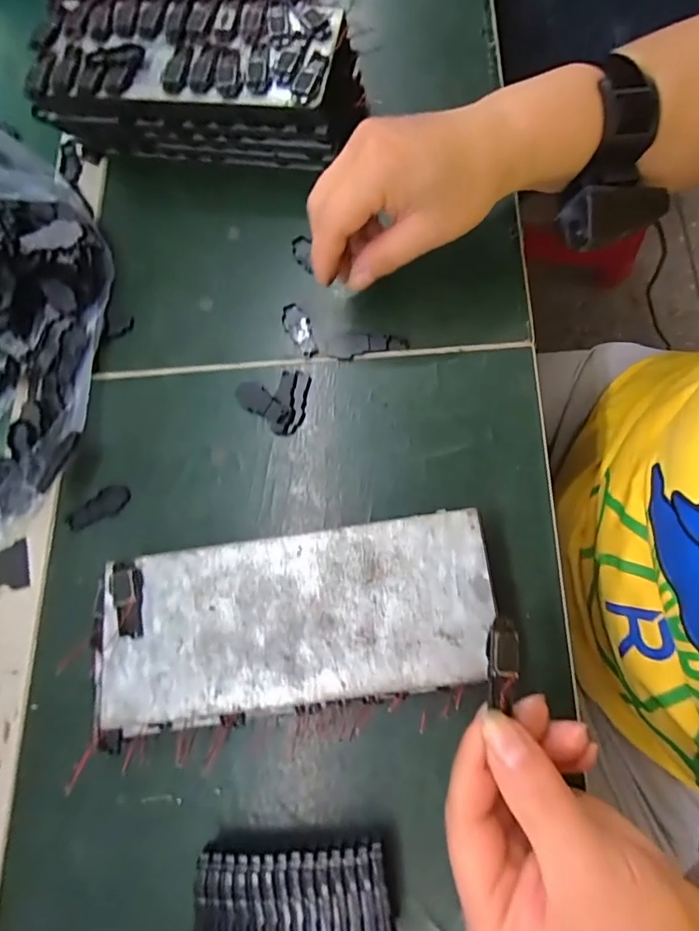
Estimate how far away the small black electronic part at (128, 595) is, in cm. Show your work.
Edge pixels: (126, 562), (126, 637)
True span ≈ 3.8 cm
Span in pixels = 637 - 562 = 75 px
Focal length ≈ 500 px
Distance from the camera = focal length * true span / span in pixels = 500 * 3.8 / 75 = 25.3 cm
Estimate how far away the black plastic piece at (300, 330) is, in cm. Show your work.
Edge pixels: (291, 303), (306, 357)
True span ≈ 3.6 cm
Span in pixels = sqrt((306 - 291)^2 + (357 - 303)^2) = 56 px
Distance from the camera = focal length * true span / span in pixels = 500 * 3.6 / 56 = 32.1 cm
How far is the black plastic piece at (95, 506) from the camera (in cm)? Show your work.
Edge pixels: (72, 531), (127, 486)
True span ≈ 4.3 cm
Span in pixels = sqrt((127 - 72)^2 + (531 - 486)^2) = 71 px
Distance from the camera = focal length * true span / span in pixels = 500 * 4.3 / 71 = 30.3 cm
